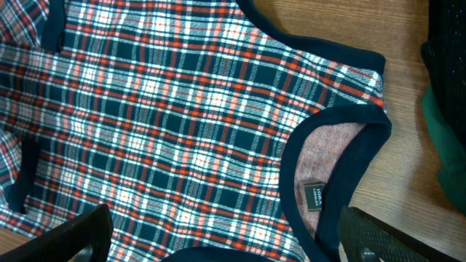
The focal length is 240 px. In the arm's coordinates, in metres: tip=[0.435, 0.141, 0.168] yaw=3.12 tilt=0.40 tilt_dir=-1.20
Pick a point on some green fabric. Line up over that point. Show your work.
Green fabric: pixel (452, 173)
Spot straight below the gripper: (256, 152)
Error right in the image ≈ 0.190 m
Error up in the image ≈ -0.013 m
Image right, in the arm's axes = (cos(yaw), sin(yaw)) = (cos(3.12), sin(3.12)) = (-1.000, 0.022)
Image up, in the arm's axes = (-sin(yaw), cos(yaw)) = (-0.022, -1.000)
Move = error right * image right + error up * image up = 0.190 * (-1.000, 0.022) + (-0.013) * (-0.022, -1.000) = (-0.190, 0.017) m
New position = tip + move = (0.435, 0.141) + (-0.190, 0.017) = (0.245, 0.158) m
Length of the move = sqrt((-0.190)^2 + 0.017^2) = 0.191 m
Lined up before moving (within 0.02 m)? 0.191 >= 0.02, so no
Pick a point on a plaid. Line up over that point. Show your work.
Plaid: pixel (165, 105)
Spot straight below the gripper: (256, 152)
Error right in the image ≈ -0.109 m
Error up in the image ≈ 0.053 m
Image right, in the arm's axes = (cos(yaw), sin(yaw)) = (cos(3.12), sin(3.12)) = (-1.000, 0.022)
Image up, in the arm's axes = (-sin(yaw), cos(yaw)) = (-0.022, -1.000)
Move = error right * image right + error up * image up = -0.109 * (-1.000, 0.022) + 0.053 * (-0.022, -1.000) = (0.108, -0.055) m
New position = tip + move = (0.435, 0.141) + (0.108, -0.055) = (0.543, 0.086) m
Length of the move = sqrt(0.108^2 + (-0.055)^2) = 0.121 m
Lined up before moving (within 0.02 m)? 0.121 >= 0.02, so no
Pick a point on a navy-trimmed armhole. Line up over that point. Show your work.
Navy-trimmed armhole: pixel (365, 113)
Spot straight below the gripper: (256, 152)
Error right in the image ≈ 0.102 m
Error up in the image ≈ 0.044 m
Image right, in the arm's axes = (cos(yaw), sin(yaw)) = (cos(3.12), sin(3.12)) = (-1.000, 0.022)
Image up, in the arm's axes = (-sin(yaw), cos(yaw)) = (-0.022, -1.000)
Move = error right * image right + error up * image up = 0.102 * (-1.000, 0.022) + 0.044 * (-0.022, -1.000) = (-0.103, -0.042) m
New position = tip + move = (0.435, 0.141) + (-0.103, -0.042) = (0.332, 0.099) m
Length of the move = sqrt((-0.103)^2 + (-0.042)^2) = 0.111 m
Lined up before moving (within 0.02 m)? 0.111 >= 0.02, so no
